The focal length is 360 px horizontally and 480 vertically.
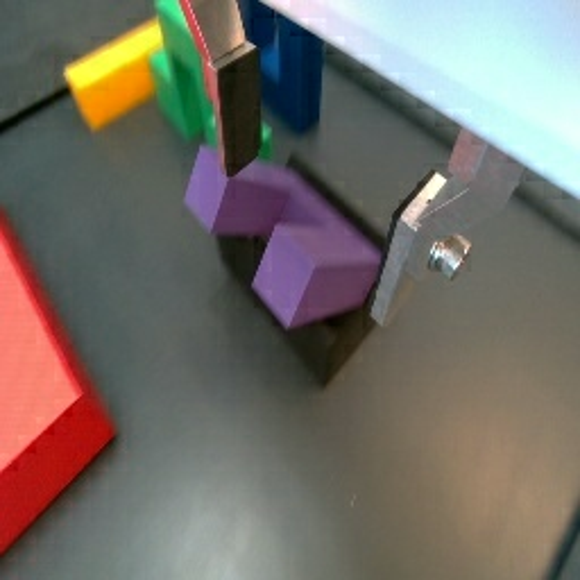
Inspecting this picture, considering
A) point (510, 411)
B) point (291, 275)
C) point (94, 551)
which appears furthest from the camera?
point (510, 411)

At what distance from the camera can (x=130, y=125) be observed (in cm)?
38.1

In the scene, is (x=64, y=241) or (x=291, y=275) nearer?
(x=291, y=275)

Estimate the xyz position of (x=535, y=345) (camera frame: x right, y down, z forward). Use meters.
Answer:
(0.186, 0.029, 0.259)

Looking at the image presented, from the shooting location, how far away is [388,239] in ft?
0.380

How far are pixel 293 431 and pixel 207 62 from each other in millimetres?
172

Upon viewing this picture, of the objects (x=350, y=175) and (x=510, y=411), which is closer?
(x=510, y=411)

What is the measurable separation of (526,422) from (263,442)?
0.576 feet

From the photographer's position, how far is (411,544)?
8.09 inches

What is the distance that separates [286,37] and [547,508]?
1.071 ft

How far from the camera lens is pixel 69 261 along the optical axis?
302 millimetres

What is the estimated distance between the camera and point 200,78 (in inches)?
11.34

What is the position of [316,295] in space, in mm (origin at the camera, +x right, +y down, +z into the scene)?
(18, 1, 195)

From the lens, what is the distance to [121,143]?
0.369 meters

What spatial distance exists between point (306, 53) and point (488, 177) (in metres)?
0.266

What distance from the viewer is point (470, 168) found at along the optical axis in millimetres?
93

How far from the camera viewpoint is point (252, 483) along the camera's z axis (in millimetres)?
222

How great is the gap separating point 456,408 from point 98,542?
0.236 metres

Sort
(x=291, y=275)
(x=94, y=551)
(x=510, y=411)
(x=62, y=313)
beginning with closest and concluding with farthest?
(x=291, y=275), (x=94, y=551), (x=510, y=411), (x=62, y=313)

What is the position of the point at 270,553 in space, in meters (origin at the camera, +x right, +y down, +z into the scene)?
(-0.007, 0.114, 0.206)

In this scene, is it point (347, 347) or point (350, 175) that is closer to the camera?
point (347, 347)

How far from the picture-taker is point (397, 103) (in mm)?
377

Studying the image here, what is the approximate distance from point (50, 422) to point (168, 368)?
0.270 ft
